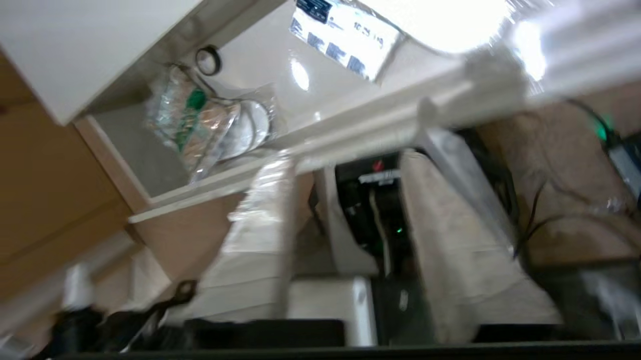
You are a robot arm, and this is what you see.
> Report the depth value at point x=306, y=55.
64.1 centimeters
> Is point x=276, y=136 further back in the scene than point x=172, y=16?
yes
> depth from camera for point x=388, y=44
56.4 centimeters
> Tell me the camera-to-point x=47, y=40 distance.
61.9 centimeters
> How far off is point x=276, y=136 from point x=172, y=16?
35.0 centimeters
